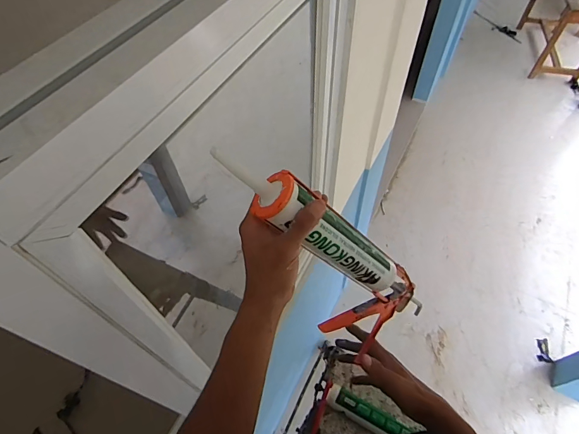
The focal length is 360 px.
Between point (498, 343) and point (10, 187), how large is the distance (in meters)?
2.458

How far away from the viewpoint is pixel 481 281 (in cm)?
228.9

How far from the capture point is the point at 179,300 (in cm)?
99.0

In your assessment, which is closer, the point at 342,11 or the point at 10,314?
the point at 10,314

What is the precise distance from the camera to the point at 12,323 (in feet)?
0.937

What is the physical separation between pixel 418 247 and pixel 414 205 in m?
0.312

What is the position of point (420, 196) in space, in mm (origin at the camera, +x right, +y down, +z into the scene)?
(935, -149, 2577)

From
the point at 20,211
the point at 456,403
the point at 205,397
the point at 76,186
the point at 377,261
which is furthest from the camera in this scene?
the point at 456,403

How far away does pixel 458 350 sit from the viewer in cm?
209.9

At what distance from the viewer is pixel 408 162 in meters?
2.770

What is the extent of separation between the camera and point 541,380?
198.6 cm

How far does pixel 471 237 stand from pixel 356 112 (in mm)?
1698

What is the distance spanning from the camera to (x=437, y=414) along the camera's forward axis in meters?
0.471

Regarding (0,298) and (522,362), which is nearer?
(0,298)

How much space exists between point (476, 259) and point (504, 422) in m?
0.934

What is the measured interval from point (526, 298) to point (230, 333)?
2.431 meters

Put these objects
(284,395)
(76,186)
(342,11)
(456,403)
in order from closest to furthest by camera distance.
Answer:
1. (76,186)
2. (342,11)
3. (284,395)
4. (456,403)

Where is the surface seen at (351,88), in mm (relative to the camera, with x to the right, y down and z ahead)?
(195, -406, 1139)

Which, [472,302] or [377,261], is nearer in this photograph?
[377,261]

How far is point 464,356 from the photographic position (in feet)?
6.829

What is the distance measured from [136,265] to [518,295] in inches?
89.52

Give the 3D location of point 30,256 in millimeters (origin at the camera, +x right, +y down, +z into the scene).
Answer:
(-198, 30, 282)

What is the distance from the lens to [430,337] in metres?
2.122
